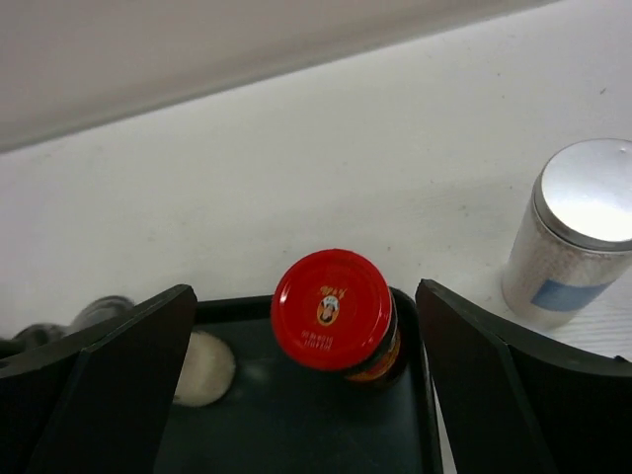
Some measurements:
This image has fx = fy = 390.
<question>If the hand keeps moving straight where it points, how far until the fingertips are level with the red-capped bottle seen at (x=331, y=311) (centimetres)?</question>
<answer>2.3 centimeters</answer>
<question>side-to-side offset of the silver-topped bottle seen at (x=578, y=232) from fingertips
I need it in centimetres.</question>
<answer>right 12.3 centimeters</answer>
<question>sideways offset the red-capped bottle seen at (x=331, y=311) vs gripper
I need it in centimetres.</question>
<answer>right 1.2 centimeters</answer>
<question>Would the gripper still be short of the silver-topped bottle seen at (x=578, y=232) after advancing 7.4 centimeters in the direction it points?</question>
<answer>no</answer>
